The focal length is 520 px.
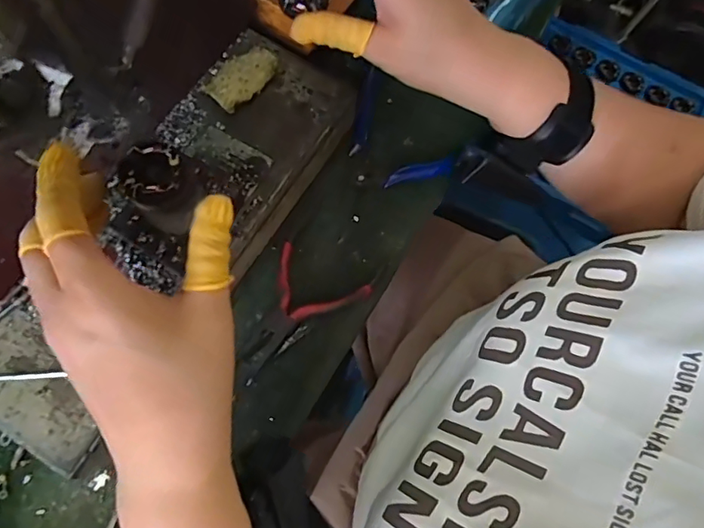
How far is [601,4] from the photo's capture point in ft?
2.850

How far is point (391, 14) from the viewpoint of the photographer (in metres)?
0.291

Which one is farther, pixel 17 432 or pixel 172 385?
pixel 17 432

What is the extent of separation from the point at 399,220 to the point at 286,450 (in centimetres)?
18.3

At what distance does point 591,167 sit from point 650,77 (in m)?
0.525

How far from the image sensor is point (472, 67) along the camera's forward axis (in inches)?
12.17

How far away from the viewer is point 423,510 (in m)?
0.250

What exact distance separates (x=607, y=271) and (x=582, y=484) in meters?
0.109

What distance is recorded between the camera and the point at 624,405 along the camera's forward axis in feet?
0.746

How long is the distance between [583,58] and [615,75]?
0.166 ft

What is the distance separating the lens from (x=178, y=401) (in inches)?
8.15

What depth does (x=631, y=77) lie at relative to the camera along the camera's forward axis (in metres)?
0.756

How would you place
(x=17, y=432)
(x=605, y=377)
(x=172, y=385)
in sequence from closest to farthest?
1. (x=172, y=385)
2. (x=605, y=377)
3. (x=17, y=432)

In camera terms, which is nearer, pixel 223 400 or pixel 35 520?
pixel 223 400

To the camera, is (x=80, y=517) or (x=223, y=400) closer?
(x=223, y=400)

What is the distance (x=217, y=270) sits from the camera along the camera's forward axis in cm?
22.9

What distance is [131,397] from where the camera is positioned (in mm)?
206

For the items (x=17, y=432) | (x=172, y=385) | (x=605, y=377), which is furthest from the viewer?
(x=17, y=432)

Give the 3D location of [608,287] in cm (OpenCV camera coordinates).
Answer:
(13.0, 1.2, 26.7)

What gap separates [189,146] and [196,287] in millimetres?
146

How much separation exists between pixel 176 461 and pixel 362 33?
0.251m

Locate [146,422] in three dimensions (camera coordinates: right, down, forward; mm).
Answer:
(-83, 64, 205)

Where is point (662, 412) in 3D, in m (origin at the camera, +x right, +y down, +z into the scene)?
(0.127, 0.061, 0.216)
